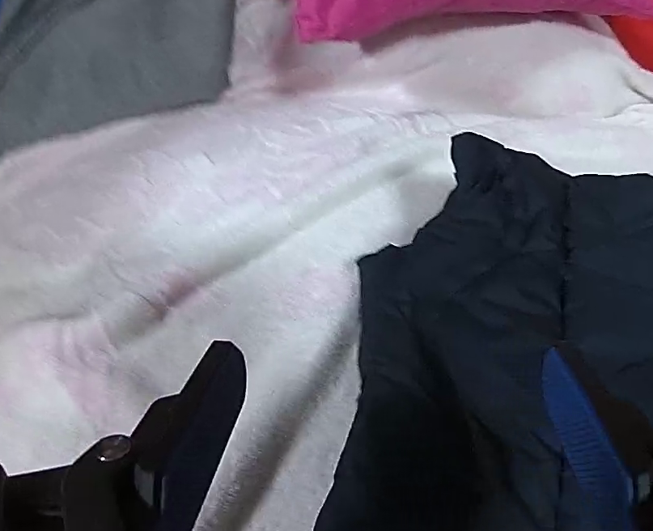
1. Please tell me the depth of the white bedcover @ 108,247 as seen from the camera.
About 0.297 m.
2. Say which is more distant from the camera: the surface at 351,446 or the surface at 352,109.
The surface at 352,109.
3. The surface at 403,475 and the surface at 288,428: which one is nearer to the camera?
The surface at 403,475.
